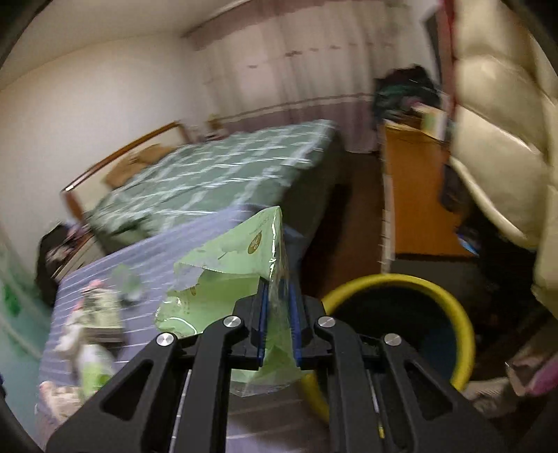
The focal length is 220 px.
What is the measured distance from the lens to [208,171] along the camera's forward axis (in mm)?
1389

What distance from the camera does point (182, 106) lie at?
2646 mm

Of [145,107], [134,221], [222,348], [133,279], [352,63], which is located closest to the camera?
[222,348]

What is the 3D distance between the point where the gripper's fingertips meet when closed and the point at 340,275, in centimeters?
117.5

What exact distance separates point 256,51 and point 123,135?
6.726 feet

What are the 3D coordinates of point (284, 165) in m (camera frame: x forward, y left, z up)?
(1.064, -0.035, 0.321)

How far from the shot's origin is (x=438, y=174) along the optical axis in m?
0.709

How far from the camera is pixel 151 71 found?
2001 millimetres

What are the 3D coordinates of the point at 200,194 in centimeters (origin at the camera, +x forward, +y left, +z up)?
(107.7, 40.4, 17.7)

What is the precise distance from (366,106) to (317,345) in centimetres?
278.1

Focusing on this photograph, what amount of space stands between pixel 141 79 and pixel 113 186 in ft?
5.119

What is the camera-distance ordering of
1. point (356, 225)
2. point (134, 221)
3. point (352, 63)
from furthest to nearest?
point (352, 63) > point (356, 225) > point (134, 221)

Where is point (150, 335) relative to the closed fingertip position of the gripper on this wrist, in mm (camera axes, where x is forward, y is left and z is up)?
(119, 188, -122)

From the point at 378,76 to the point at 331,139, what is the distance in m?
1.376

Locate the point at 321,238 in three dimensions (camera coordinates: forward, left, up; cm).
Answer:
(150.8, -31.7, -7.6)

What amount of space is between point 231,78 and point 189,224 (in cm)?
307.9

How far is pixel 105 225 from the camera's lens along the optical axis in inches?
50.47

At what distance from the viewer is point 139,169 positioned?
76.45 inches

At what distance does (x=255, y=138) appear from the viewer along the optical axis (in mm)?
1844

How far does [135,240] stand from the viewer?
1032 mm

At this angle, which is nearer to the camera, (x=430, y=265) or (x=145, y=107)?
(x=430, y=265)

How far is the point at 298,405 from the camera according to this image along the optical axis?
0.154m

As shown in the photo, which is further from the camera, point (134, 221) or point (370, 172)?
point (370, 172)

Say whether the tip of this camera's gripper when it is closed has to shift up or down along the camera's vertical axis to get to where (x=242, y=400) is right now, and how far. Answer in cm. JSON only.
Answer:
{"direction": "down", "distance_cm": 13.7}

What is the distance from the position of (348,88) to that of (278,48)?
1070mm

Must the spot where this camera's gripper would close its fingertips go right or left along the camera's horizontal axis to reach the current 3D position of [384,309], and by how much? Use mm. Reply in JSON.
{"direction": "right", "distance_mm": 175}

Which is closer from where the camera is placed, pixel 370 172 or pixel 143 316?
pixel 143 316
